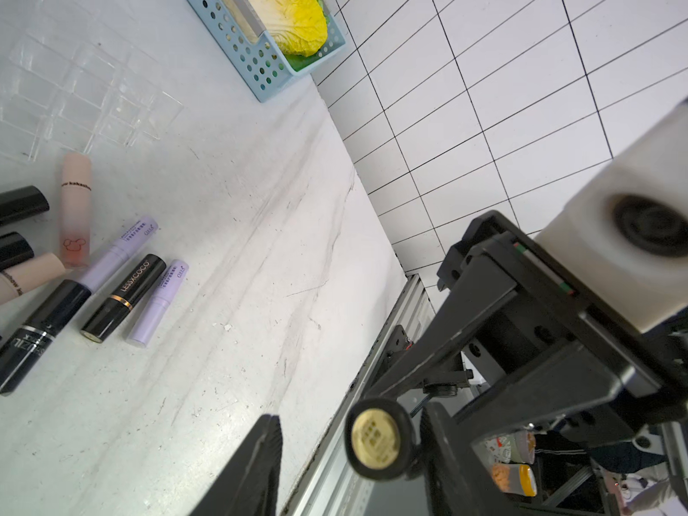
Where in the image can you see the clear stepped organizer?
[41, 89]

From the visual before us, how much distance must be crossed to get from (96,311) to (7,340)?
0.160ft

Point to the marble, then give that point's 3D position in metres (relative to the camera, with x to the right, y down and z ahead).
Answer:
(220,224), at (-0.150, -0.038, 0.348)

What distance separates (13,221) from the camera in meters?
0.204

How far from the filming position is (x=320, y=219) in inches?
20.24

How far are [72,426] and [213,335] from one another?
122mm

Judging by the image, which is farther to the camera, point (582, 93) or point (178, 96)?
point (582, 93)

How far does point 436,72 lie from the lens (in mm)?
602

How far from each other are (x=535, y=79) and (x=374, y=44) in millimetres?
322

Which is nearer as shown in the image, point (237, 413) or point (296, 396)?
point (237, 413)

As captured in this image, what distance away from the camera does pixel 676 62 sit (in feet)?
1.521

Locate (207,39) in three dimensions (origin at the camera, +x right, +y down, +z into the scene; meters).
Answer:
(-0.196, -0.293, 0.411)

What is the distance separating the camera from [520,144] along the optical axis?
0.584m

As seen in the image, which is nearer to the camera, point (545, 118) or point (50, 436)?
point (50, 436)

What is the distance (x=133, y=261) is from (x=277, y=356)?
0.620ft

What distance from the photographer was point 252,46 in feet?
1.346

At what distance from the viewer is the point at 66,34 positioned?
0.268 metres

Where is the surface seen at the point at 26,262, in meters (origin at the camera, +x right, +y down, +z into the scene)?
(-0.227, 0.003, 0.200)

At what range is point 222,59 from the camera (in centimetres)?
42.3
